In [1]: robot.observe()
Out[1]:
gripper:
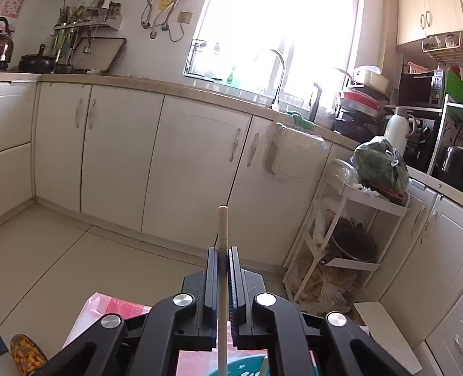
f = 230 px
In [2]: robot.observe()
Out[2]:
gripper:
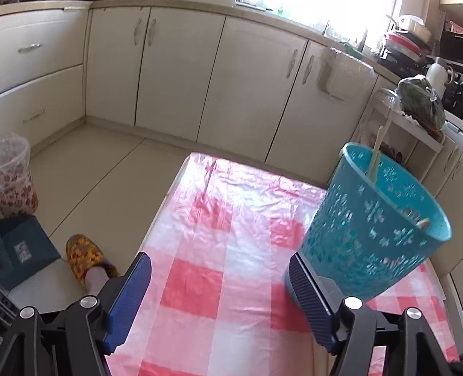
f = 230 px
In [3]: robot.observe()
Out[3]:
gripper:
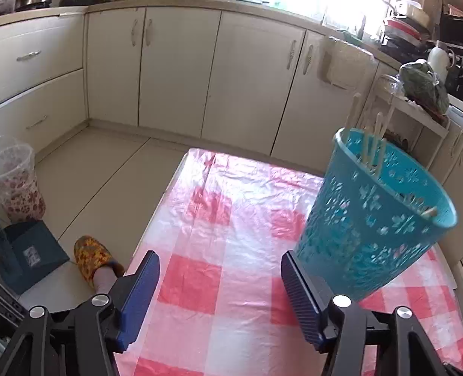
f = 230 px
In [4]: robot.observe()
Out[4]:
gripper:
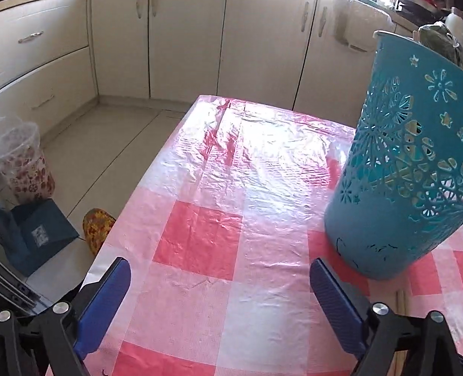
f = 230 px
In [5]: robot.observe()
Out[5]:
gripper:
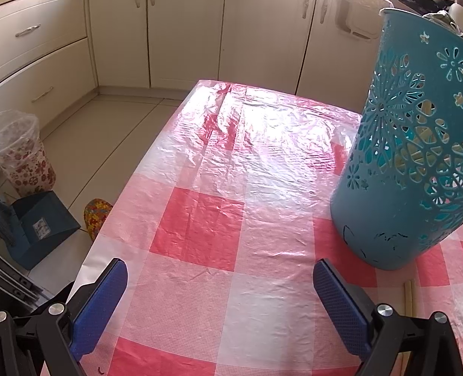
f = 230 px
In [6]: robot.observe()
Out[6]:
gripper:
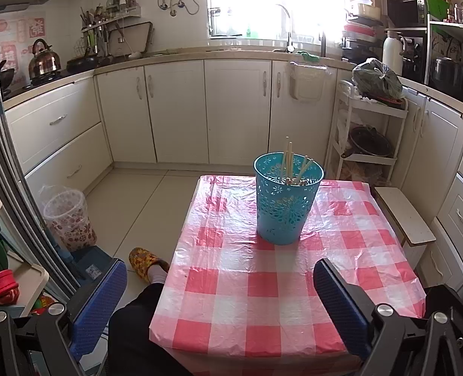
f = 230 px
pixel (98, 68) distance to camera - 1.17 m
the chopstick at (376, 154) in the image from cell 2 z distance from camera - 0.21 m
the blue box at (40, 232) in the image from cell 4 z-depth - 0.55 m
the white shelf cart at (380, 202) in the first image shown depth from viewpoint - 0.73 m
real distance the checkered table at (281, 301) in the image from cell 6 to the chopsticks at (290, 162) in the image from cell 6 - 0.28 m
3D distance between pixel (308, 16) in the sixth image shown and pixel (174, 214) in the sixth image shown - 1.75 m
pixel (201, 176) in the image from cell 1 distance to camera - 0.98 m
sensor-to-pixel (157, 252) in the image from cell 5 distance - 0.13 m
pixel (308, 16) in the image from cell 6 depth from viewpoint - 1.36 m
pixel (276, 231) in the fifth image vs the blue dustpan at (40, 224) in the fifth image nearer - pixel (276, 231) in the fifth image
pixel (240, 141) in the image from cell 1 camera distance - 0.93 m
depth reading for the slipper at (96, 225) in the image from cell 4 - 0.53 m
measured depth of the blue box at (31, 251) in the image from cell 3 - 0.54 m
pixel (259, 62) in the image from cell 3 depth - 0.92 m
